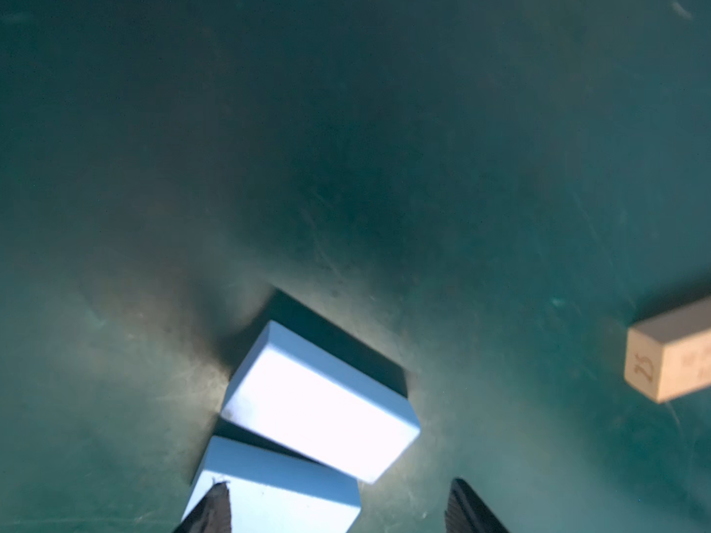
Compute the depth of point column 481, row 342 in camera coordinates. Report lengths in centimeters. Somewhere near 11.9 cm.
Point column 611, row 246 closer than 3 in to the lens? Nope.
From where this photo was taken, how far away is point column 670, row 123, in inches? Looks like 3.9 in.
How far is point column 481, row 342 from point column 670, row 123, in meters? approx 0.080 m
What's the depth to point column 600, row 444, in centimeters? Depth: 14.8 cm.
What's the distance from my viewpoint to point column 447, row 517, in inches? It's roughly 3.6 in from the lens.
